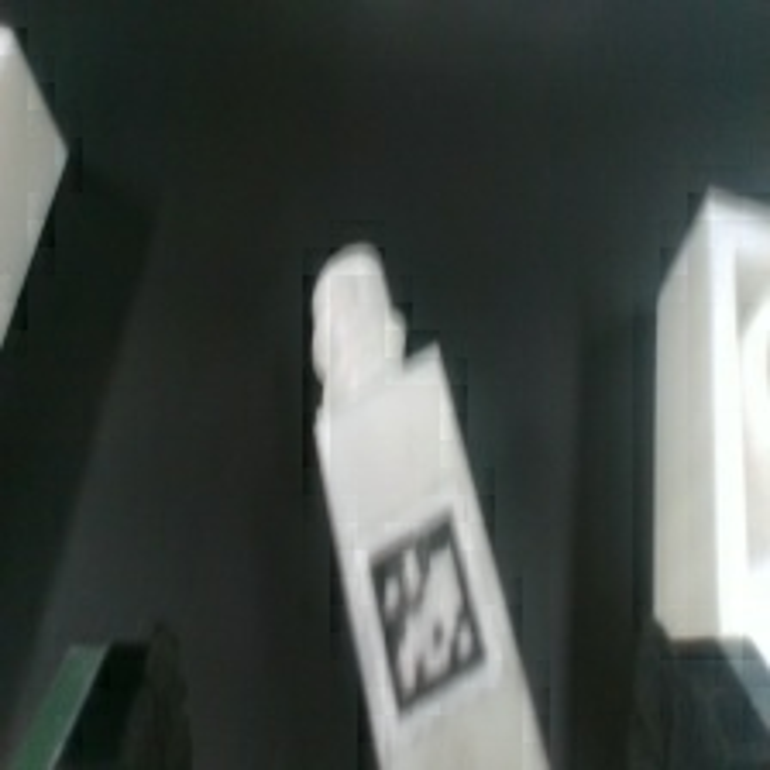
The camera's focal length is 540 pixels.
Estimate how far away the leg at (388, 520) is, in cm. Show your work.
Real size ≈ 3.1 cm
Edges: (332, 534), (476, 500)
Size in pixels = √((476 − 332)² + (534 − 500)²) = 148 px
Distance from the camera = focal length × real size ÷ size in pixels = 540 × 3.1 ÷ 148 = 11.3 cm
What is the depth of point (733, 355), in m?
0.13
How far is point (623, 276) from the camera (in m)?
0.16
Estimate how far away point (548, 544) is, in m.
0.14
